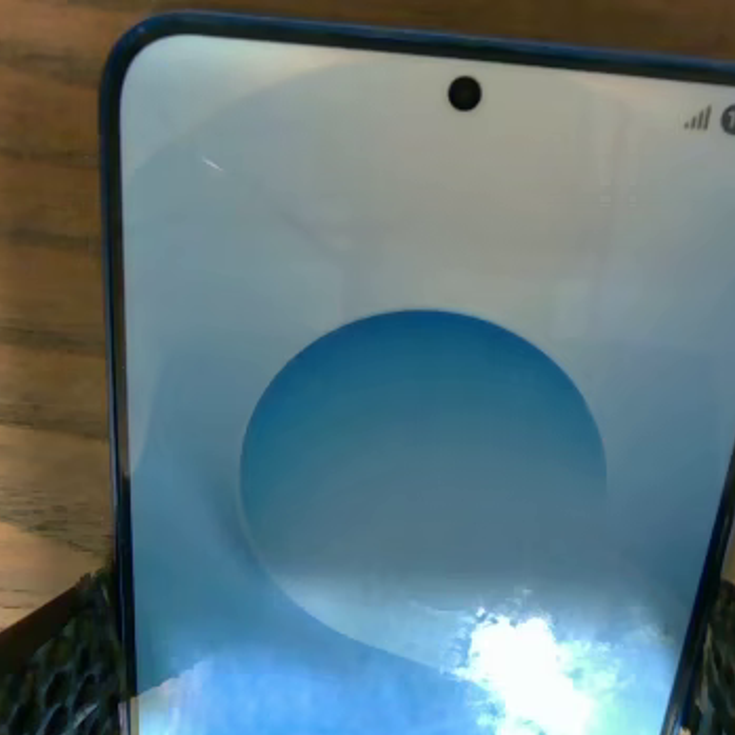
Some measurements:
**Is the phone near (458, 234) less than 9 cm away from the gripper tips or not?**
Yes.

